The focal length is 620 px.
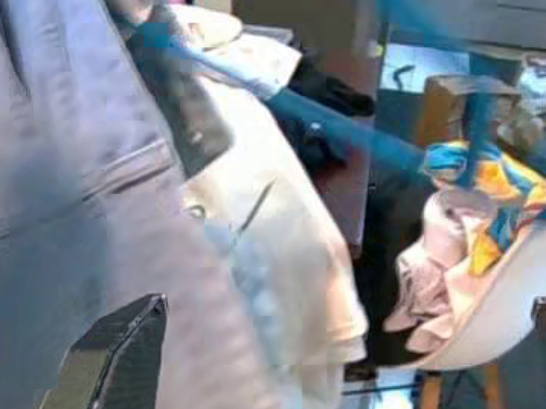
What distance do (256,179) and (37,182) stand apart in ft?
0.92

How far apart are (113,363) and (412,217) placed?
28.28 inches

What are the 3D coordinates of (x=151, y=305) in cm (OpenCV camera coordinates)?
(-2.1, 1.7, 10.5)

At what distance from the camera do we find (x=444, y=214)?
78.2 cm

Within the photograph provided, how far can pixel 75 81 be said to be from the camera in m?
0.33

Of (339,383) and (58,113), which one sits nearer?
(58,113)

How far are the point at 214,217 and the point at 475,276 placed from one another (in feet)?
1.15

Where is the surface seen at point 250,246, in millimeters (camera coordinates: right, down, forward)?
(-19, 38, 561)

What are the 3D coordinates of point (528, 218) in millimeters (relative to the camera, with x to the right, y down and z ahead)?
(304, 17, 715)

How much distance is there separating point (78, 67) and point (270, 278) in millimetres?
290

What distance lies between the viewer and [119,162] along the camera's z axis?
32.4cm

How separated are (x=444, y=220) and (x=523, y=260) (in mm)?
116

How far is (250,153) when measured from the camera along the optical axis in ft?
1.98

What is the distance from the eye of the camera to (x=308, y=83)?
786mm

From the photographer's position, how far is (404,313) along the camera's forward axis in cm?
74.3

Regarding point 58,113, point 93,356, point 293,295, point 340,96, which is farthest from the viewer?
point 340,96

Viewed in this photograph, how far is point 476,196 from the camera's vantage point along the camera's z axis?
30.78 inches

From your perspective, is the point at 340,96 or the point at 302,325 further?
the point at 340,96

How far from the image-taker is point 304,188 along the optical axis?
603 mm

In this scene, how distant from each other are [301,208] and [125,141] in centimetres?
28.6

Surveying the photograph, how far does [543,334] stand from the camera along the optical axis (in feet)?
0.35

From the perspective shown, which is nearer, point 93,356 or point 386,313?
point 93,356

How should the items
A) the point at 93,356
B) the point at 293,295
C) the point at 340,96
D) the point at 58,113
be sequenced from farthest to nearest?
1. the point at 340,96
2. the point at 293,295
3. the point at 58,113
4. the point at 93,356
